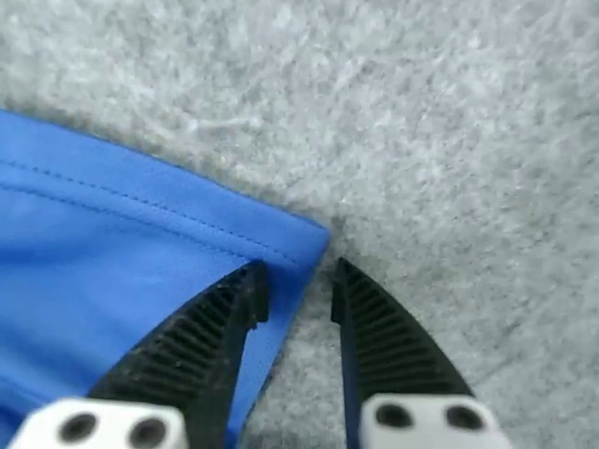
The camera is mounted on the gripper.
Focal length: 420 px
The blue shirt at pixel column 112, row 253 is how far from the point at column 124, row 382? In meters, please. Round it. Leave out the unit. 0.05
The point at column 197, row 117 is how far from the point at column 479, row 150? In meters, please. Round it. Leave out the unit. 0.07
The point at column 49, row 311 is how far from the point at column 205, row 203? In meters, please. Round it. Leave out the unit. 0.07
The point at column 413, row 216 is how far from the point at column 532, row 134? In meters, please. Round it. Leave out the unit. 0.04
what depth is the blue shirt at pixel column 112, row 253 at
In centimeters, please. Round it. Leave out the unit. 13
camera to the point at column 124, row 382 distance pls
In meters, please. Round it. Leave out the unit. 0.08
